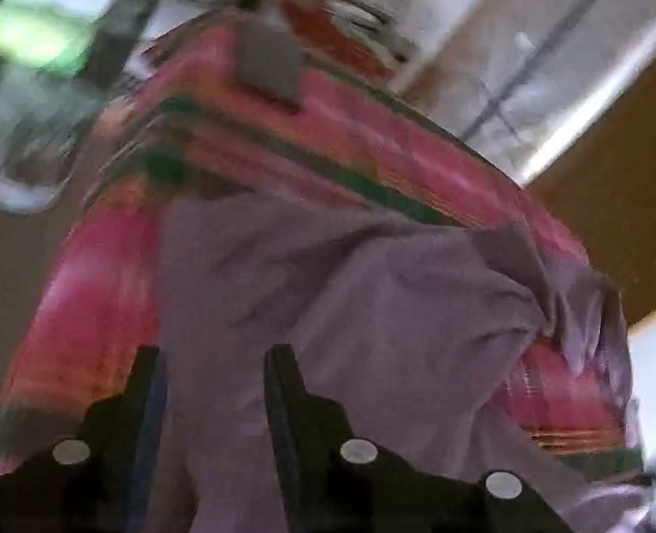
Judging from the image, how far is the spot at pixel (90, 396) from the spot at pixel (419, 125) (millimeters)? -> 565 mm
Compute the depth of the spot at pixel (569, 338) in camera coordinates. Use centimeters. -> 51.5 cm
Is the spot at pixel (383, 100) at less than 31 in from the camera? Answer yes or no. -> yes
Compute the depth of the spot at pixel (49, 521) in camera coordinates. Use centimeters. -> 5.6 cm
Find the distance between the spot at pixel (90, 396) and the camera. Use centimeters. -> 20.9 cm
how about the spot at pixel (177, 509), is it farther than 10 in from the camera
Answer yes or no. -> no
